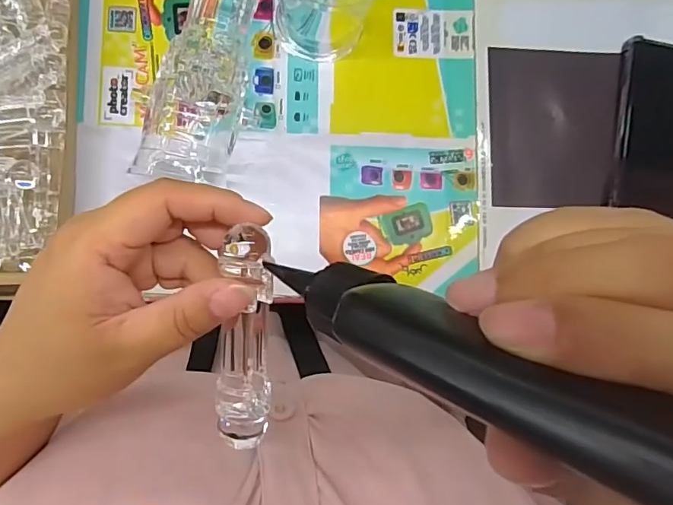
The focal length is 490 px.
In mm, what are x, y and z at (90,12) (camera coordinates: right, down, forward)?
(-213, -208, 397)

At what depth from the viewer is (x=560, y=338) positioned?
4.25 inches

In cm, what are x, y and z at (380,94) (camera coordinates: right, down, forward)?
(3.8, -14.3, 44.5)

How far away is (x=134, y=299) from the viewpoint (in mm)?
190

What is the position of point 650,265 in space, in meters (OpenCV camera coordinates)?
(0.063, 0.002, 0.109)

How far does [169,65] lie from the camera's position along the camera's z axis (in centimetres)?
37.1

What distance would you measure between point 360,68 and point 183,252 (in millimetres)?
295

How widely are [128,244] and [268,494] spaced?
0.137m

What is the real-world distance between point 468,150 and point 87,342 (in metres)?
0.370

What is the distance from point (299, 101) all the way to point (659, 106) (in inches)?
12.81

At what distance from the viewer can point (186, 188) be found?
185mm

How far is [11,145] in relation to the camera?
0.374m

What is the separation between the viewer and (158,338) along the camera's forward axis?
0.186 m

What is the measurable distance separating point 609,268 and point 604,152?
0.425m

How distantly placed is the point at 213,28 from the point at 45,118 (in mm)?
147

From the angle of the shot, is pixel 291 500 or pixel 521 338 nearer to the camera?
pixel 521 338

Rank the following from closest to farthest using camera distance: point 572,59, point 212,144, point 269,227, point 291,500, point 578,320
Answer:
point 578,320, point 291,500, point 212,144, point 269,227, point 572,59

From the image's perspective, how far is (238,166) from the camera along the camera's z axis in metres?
0.419

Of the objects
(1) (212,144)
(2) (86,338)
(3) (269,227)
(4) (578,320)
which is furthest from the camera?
(3) (269,227)

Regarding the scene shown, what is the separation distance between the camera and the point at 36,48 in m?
0.361

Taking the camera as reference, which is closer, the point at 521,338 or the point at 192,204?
the point at 521,338

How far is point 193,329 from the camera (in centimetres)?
18.2

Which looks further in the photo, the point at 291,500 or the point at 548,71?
the point at 548,71
